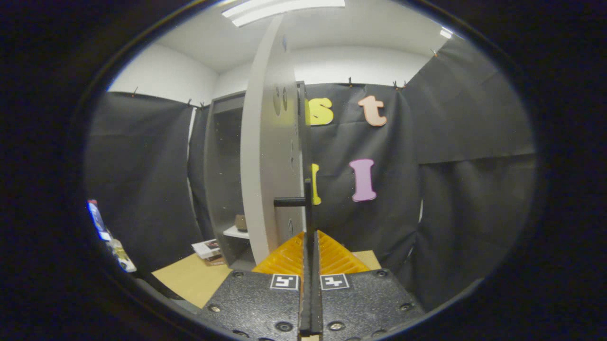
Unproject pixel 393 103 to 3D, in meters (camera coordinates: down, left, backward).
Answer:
(-0.674, -0.681, -0.968)

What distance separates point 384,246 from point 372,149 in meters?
0.851

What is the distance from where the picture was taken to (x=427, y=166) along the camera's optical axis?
80.6cm

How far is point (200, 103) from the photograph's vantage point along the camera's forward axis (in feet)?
3.690

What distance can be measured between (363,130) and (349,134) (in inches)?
4.36

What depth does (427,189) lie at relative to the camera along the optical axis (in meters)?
0.816

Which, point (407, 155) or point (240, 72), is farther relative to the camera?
point (240, 72)

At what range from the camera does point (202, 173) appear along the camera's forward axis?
109.5cm

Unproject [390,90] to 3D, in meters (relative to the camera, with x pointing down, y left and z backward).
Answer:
(-0.830, -0.695, -0.974)

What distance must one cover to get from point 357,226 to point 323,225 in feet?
0.811

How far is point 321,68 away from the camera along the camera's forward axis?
1163mm

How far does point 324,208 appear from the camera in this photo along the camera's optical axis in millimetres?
1049

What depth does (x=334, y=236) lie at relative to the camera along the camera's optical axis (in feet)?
3.423

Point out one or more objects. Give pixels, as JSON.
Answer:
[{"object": "ceiling light", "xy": [280, 8]}, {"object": "pale shelf", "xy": [235, 232]}, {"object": "white wall", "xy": [161, 76]}, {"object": "shoe cabinet door", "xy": [270, 156]}]

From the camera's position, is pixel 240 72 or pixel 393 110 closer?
pixel 393 110

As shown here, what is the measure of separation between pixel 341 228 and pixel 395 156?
0.709 meters

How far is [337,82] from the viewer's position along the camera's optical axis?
1.063 meters
